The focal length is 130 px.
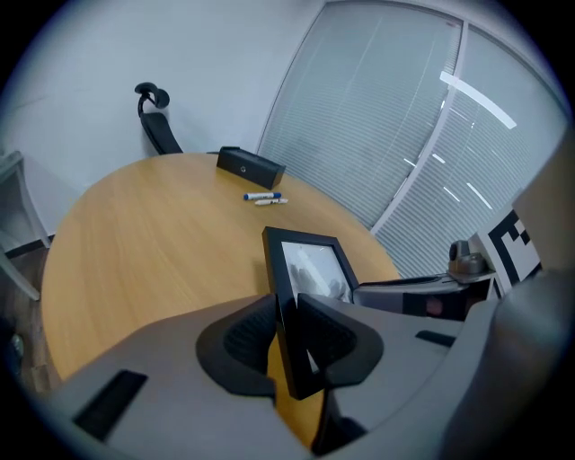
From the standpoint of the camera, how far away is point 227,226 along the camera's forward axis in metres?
0.263

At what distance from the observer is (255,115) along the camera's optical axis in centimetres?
104.9

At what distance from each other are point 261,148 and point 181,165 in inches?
37.40

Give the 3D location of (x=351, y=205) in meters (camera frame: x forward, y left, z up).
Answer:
(0.809, -0.402, 0.150)

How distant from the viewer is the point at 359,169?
726mm

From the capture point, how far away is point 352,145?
28.01 inches

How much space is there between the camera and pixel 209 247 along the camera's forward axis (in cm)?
20.8

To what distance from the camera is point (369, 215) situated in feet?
2.466

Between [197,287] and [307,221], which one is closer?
[197,287]

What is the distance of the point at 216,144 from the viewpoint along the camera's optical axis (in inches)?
41.20

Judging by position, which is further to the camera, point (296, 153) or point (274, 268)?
point (296, 153)

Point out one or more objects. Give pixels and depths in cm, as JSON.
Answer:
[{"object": "black box", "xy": [251, 164], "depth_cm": 46.8}]

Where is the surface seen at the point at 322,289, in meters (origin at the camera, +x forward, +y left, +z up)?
(0.130, -0.036, -0.063)

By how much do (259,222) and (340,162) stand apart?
74.4 cm

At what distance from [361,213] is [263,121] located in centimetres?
122.4

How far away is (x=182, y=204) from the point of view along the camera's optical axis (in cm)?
25.8

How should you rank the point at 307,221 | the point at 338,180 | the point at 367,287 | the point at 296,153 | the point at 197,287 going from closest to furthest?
1. the point at 367,287
2. the point at 197,287
3. the point at 307,221
4. the point at 338,180
5. the point at 296,153

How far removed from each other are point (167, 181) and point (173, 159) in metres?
0.231
